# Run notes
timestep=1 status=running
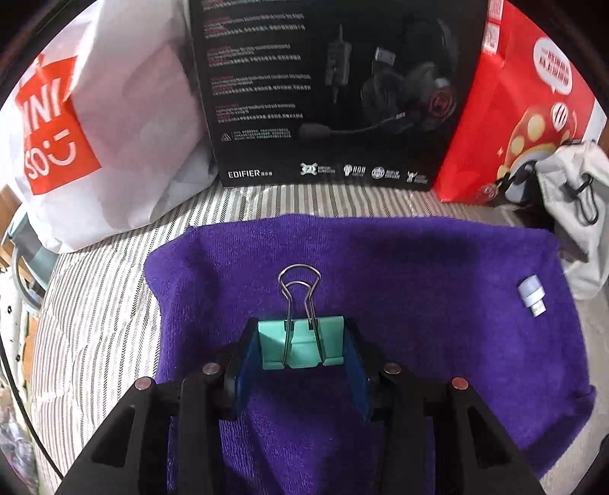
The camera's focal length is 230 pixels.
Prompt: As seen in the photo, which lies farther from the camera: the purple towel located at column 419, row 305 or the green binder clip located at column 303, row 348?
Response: The purple towel.

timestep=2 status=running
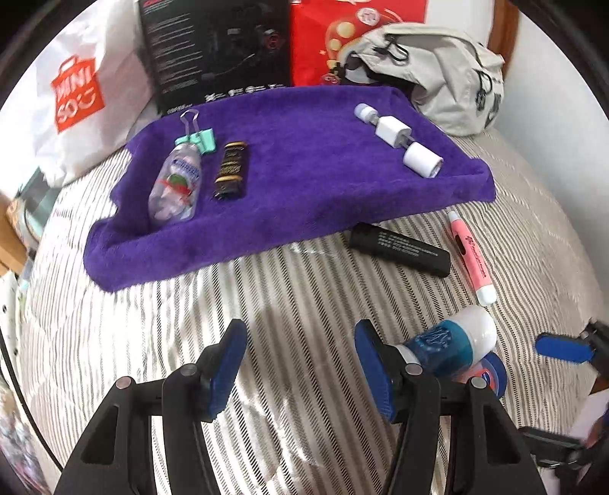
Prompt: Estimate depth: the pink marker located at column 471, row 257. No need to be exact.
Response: 151mm.

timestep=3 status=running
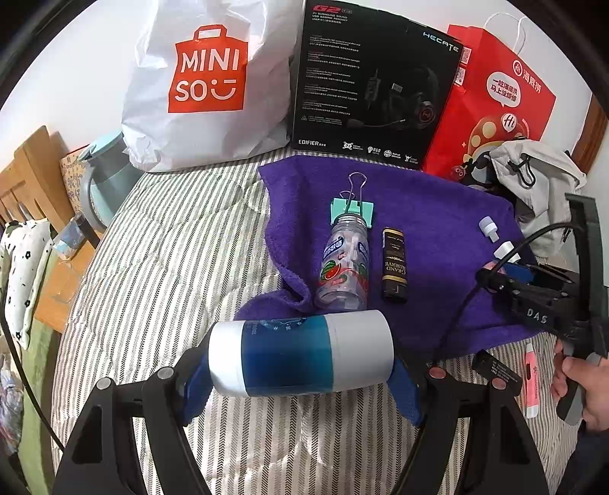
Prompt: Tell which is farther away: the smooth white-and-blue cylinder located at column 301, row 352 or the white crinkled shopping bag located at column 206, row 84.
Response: The white crinkled shopping bag.

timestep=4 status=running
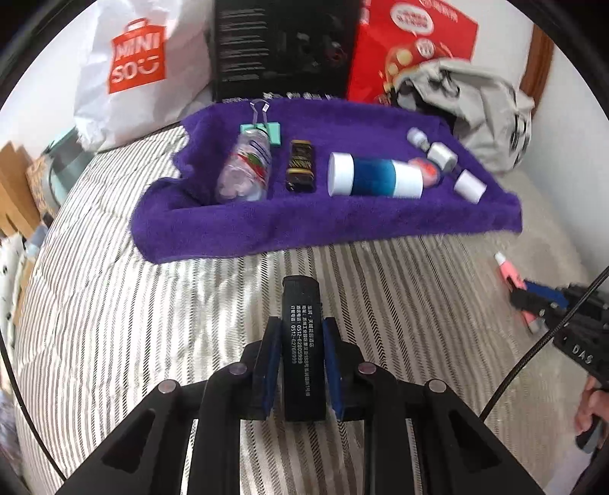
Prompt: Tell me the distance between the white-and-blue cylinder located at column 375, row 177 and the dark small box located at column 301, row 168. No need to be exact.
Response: 66mm.

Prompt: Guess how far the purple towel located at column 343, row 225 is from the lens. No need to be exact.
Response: 148mm.

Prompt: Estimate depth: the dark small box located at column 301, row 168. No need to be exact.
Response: 190mm.

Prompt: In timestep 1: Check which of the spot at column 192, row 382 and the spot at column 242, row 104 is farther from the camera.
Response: The spot at column 242, row 104.

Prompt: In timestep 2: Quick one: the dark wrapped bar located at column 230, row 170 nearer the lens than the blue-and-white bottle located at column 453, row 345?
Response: No.

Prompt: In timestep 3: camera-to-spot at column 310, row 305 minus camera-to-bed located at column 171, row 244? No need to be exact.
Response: -66mm.

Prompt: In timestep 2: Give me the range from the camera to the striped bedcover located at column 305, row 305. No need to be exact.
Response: 145mm.

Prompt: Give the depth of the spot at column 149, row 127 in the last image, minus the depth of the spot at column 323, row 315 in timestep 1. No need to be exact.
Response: 107mm.

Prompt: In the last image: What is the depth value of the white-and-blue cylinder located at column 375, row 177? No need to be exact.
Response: 160mm.

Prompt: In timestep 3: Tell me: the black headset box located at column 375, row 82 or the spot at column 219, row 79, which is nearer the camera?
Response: The spot at column 219, row 79.

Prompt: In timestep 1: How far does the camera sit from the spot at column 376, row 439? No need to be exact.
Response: 97mm.

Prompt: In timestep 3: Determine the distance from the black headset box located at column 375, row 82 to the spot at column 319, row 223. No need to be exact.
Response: 207mm.

